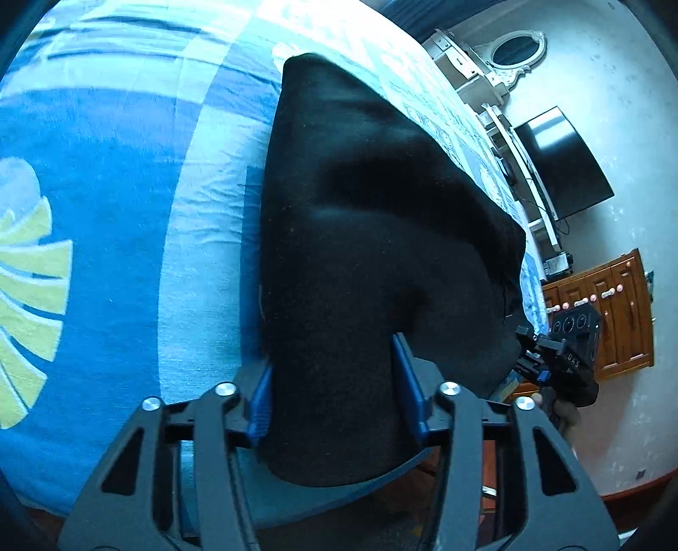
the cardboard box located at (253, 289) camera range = No cardboard box in this image
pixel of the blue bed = (127, 178)
